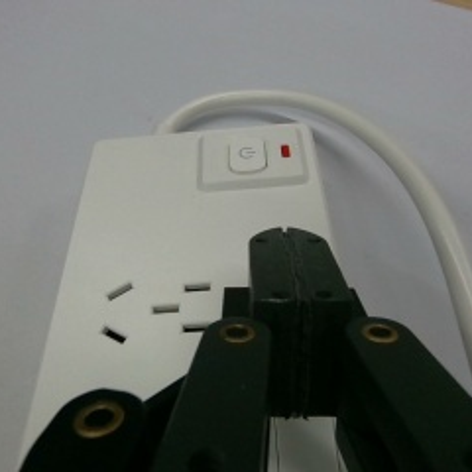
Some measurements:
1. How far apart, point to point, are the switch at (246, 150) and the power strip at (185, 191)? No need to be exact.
approx. 3 centimetres
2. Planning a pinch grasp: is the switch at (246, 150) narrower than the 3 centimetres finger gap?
yes
